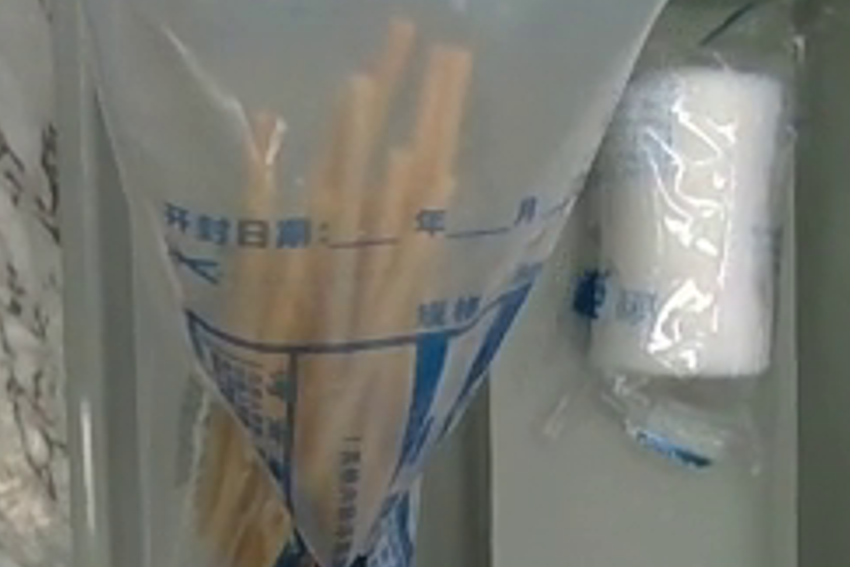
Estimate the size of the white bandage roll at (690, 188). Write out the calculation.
Actual size ≈ 5.3 cm
Edge pixels: (686, 377), (694, 69)
Size in the image = √((694 − 686)² + (377 − 69)²) = 308 px
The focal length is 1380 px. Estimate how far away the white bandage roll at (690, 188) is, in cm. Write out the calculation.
Depth = focal length × actual size / size in the image = 1380 × 5.3 / 308 = 23.7 cm
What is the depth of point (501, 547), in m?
0.27
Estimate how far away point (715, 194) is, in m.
0.24
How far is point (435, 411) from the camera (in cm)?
12.9
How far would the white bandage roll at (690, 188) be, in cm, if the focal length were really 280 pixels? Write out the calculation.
Depth = focal length × actual size / size in the image = 280 × 5.3 / 308 = 4.8 cm
